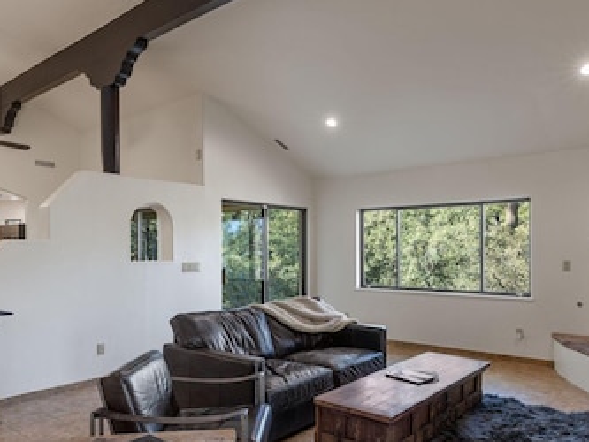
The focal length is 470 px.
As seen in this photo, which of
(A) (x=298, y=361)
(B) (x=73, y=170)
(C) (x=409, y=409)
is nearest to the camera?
(C) (x=409, y=409)

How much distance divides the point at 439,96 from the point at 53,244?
161 inches

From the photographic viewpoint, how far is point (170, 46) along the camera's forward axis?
16.6 feet

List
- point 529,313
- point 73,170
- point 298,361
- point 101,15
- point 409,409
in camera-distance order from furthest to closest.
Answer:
point 73,170
point 529,313
point 101,15
point 298,361
point 409,409

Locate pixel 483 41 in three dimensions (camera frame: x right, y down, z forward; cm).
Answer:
(157, -146, 402)

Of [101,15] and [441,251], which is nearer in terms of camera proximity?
[101,15]

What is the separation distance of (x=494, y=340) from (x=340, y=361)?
2816 mm

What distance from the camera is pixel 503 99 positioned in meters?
4.75

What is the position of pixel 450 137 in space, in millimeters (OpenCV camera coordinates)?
(1839, -963, 5630)

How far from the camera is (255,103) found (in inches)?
229

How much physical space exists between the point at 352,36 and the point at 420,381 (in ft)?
9.72

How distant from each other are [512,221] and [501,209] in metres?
0.21

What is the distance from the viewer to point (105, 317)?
492 cm

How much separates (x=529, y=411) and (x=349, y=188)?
166 inches

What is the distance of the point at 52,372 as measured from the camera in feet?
14.9

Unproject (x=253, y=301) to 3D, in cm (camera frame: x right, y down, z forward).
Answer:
(-56, 115, 655)

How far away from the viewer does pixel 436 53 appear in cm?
429

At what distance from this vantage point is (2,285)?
14.2 ft

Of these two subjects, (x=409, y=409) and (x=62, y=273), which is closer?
(x=409, y=409)

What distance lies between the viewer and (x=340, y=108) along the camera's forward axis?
5.51 meters

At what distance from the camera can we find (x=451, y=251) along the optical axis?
6.35 m

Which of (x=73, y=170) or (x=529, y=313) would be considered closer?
(x=529, y=313)

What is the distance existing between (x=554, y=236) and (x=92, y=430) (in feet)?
17.1
